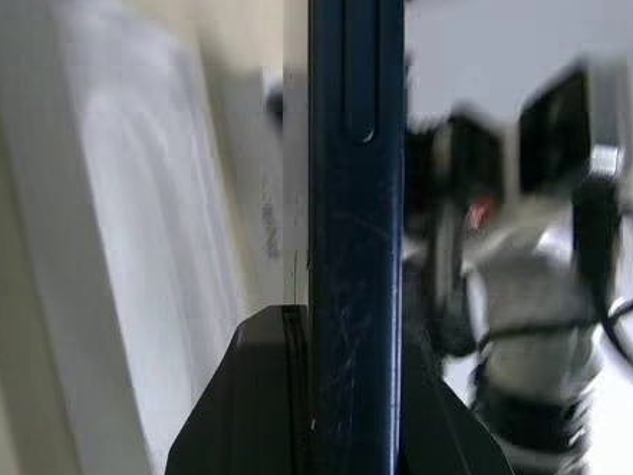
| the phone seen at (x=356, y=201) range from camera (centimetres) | 6 |
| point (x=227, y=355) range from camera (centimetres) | 8 |
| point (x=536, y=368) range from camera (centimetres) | 32 |
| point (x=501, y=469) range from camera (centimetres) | 7 |
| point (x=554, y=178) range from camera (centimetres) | 21 |
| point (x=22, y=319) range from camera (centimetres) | 14 |
